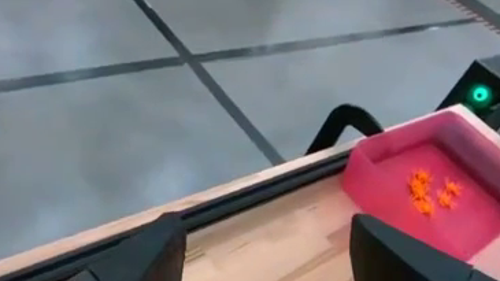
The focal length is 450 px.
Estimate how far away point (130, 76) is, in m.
2.06
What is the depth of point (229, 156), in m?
1.87
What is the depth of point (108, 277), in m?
0.07
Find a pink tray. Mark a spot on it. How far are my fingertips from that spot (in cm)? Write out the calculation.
Where the fingertips would meet: at (272, 237), depth ~ 11.0 cm
Pink tray: at (434, 189), depth ~ 64.9 cm
Ahead = object depth - fingertip depth = 64.9 - 11.0 = 53.9 cm
Right of the fingertips ~ 28.8 cm
Down from the fingertips ~ 2.5 cm
Distance = sqrt(ahead**2 + right**2 + down**2) = sqrt(53.9**2 + 28.8**2 + 2.5**2) = 61.2 cm
